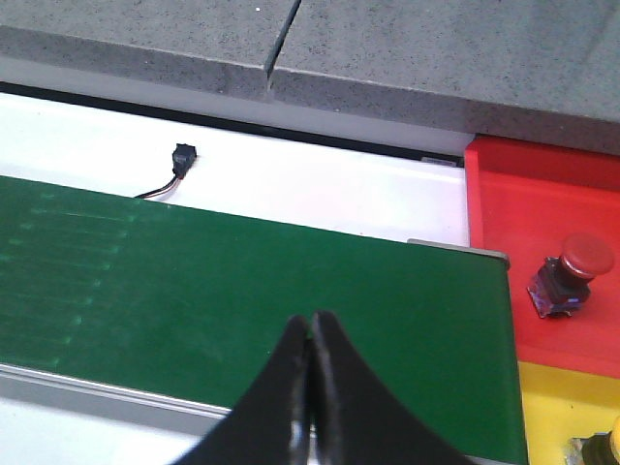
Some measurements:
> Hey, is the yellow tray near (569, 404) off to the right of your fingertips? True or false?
true
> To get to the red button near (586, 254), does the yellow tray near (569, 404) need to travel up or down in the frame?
up
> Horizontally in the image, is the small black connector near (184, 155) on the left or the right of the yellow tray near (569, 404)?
left
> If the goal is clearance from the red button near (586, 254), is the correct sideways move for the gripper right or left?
left
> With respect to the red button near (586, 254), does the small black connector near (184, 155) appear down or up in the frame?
up
